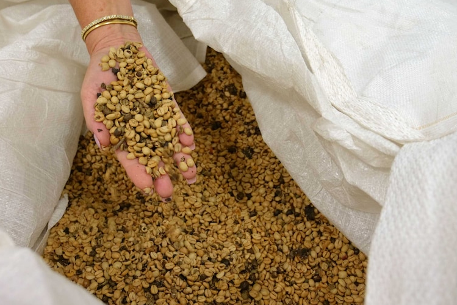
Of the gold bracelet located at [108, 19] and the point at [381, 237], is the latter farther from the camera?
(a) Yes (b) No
b
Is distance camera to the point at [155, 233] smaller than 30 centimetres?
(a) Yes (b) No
b
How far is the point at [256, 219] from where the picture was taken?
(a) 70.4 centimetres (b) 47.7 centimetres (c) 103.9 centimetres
a
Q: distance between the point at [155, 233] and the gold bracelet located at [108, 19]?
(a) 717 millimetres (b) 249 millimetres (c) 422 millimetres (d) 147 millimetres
b
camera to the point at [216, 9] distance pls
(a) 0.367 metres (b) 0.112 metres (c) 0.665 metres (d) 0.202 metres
c
